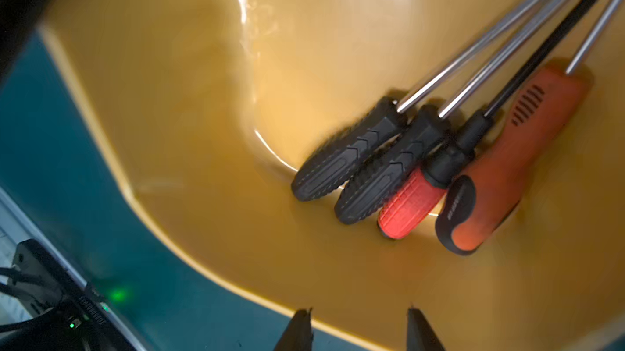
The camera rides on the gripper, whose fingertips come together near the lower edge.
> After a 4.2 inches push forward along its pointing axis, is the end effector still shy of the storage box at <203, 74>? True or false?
False.
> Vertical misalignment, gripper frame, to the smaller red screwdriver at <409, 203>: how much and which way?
0.5 inches up.
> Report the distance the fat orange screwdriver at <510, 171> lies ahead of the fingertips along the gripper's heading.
1.8 inches.
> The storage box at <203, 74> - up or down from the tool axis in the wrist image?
Up.
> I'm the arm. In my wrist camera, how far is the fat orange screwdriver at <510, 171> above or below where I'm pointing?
1.4 inches up.
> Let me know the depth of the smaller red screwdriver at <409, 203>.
5.5 inches.
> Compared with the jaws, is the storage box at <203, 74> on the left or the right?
Left.
